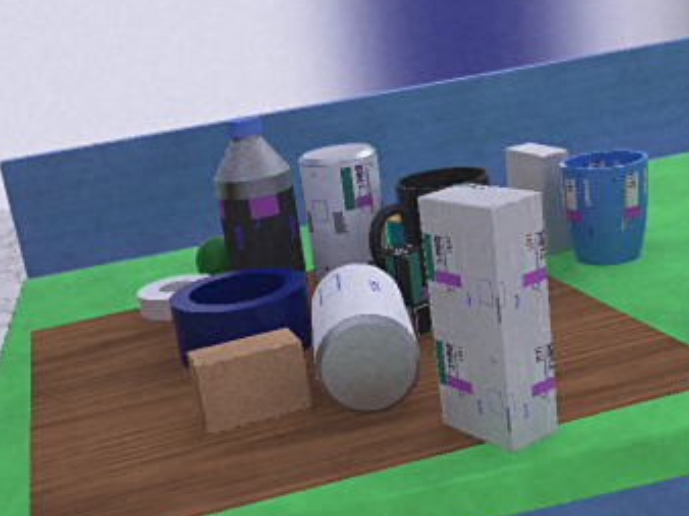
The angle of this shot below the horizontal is 16°.
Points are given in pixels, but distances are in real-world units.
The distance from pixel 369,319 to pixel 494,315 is 10cm.
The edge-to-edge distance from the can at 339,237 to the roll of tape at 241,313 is 5cm.
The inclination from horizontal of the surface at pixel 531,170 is 90°.
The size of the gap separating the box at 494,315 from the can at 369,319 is 3cm.
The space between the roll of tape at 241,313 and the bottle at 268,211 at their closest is 6cm.
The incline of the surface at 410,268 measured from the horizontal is 89°.
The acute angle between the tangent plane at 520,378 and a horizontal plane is 90°.
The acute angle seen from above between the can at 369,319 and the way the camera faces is 1°.
